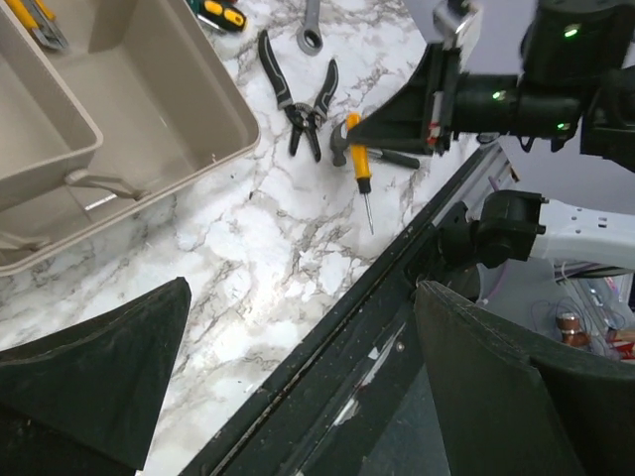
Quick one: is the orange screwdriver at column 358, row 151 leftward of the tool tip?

no

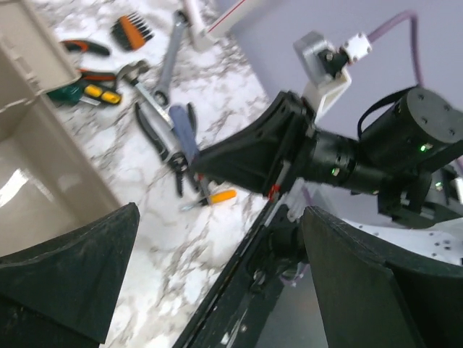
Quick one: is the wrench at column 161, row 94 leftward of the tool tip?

yes

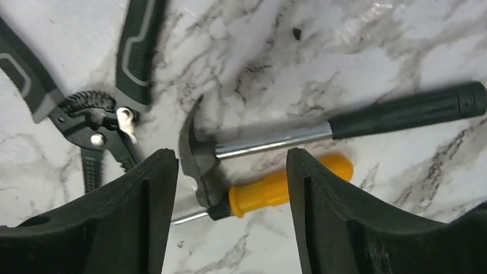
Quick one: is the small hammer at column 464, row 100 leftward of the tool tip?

no

